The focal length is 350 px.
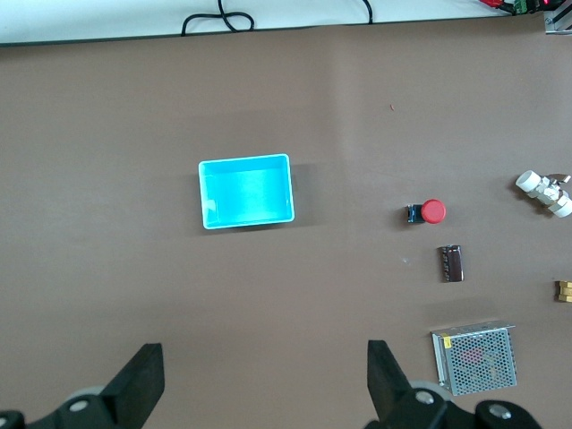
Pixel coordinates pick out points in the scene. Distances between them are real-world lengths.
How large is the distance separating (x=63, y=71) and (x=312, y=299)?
613 mm

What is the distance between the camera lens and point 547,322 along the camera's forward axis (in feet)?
2.017

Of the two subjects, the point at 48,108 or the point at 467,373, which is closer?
the point at 467,373

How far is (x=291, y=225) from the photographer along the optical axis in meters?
0.623

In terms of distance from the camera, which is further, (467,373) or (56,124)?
(56,124)

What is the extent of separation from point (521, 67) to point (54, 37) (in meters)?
0.852

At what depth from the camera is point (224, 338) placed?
61.8cm

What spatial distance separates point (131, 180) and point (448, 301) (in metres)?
0.613

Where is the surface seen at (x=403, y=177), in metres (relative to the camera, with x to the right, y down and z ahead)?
(0.211, -0.066, 0.623)

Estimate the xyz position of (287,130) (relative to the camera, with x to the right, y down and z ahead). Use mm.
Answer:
(3, -151, 626)

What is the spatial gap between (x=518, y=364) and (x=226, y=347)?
52.6 cm

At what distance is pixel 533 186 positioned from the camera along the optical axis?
0.599 metres

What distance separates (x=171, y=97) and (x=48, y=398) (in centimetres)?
58.3

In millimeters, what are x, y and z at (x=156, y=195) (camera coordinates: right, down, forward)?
(-233, -34, 625)

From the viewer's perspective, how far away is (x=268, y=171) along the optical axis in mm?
625

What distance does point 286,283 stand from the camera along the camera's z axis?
620 millimetres

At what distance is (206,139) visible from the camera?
0.627 metres

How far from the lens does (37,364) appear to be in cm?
61.9

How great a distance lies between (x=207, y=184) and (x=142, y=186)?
12.4 centimetres

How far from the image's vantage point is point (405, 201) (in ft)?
2.042
